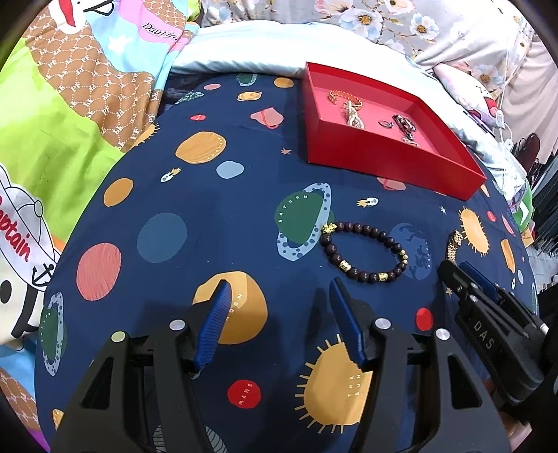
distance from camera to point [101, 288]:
11.0 cm
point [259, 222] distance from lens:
15.8 cm
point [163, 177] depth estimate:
17.1 cm
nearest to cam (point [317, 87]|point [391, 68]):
point [317, 87]
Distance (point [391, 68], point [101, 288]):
91.5 cm
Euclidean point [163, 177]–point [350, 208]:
16.8 cm
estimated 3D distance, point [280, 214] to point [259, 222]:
1.7 cm
